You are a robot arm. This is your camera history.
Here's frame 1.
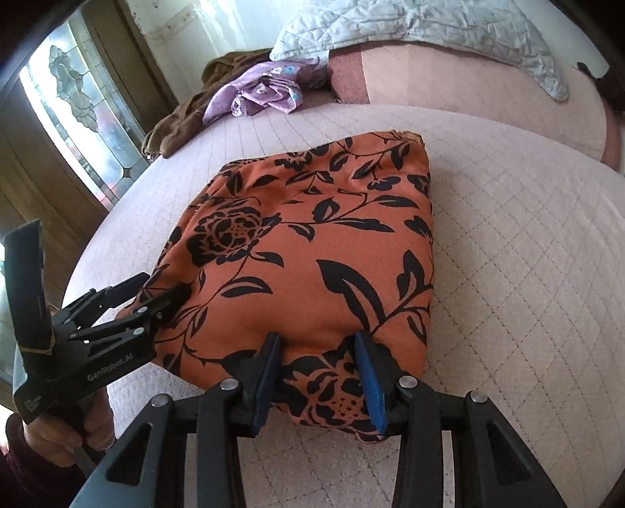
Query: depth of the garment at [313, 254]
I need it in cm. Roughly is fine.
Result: Somewhere near 14 centimeters.
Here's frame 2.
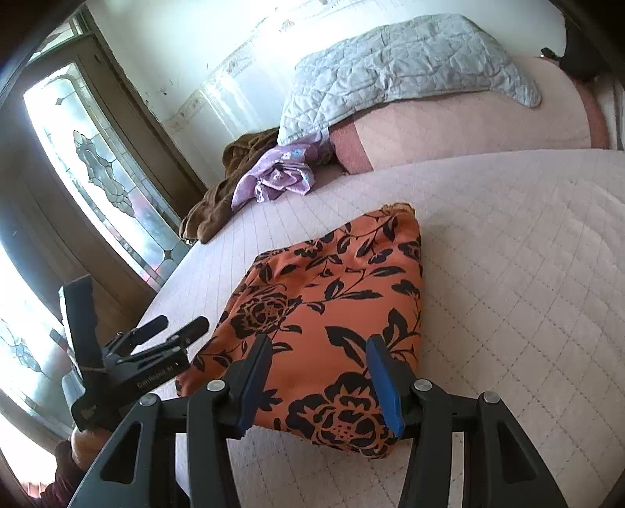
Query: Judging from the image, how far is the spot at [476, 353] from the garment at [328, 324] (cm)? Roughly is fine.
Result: Around 13 centimeters.
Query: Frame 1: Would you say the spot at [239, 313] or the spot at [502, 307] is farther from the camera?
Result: The more distant is the spot at [502, 307].
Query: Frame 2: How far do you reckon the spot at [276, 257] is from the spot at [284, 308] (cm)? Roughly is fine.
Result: Around 9 centimeters.
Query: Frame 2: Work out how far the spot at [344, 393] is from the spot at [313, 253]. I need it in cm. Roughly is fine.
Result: Just about 19 centimeters.
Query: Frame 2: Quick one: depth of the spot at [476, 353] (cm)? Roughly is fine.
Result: That's 17 centimeters.
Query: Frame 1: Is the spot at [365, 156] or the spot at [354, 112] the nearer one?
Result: I'd say the spot at [365, 156].
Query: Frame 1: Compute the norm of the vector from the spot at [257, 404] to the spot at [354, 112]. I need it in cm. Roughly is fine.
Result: My estimate is 48 centimeters.
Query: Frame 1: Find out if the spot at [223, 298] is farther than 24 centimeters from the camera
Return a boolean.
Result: False
